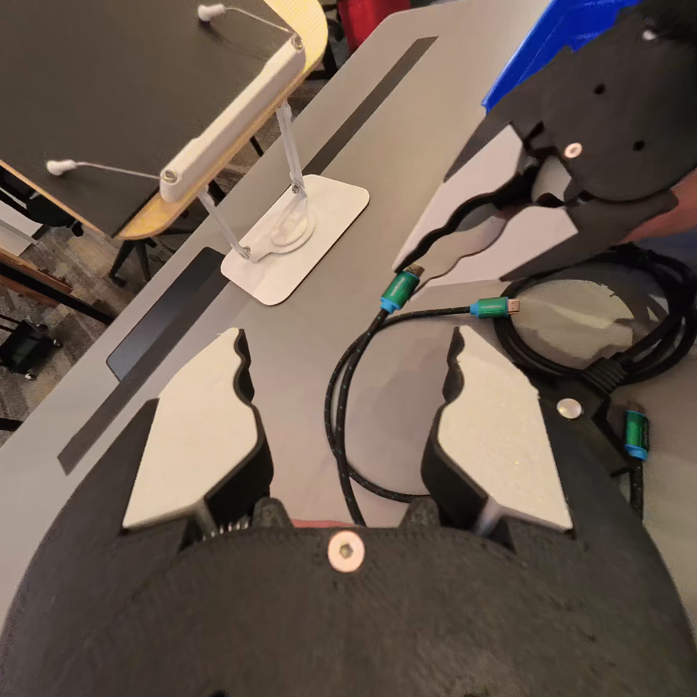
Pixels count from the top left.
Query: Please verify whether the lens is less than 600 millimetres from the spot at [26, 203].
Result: no
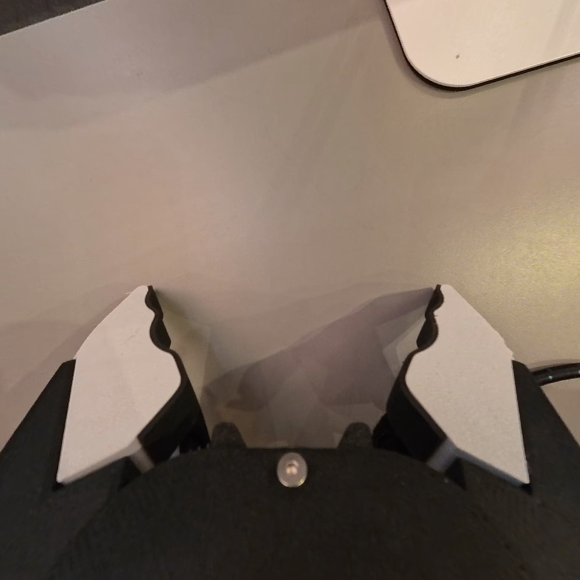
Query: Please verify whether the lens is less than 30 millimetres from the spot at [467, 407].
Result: no
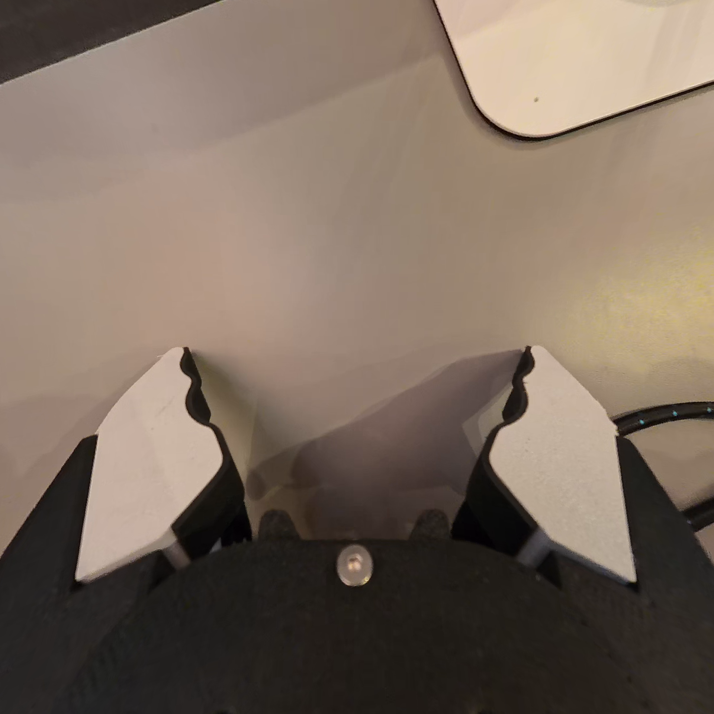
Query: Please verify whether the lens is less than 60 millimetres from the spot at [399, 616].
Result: yes
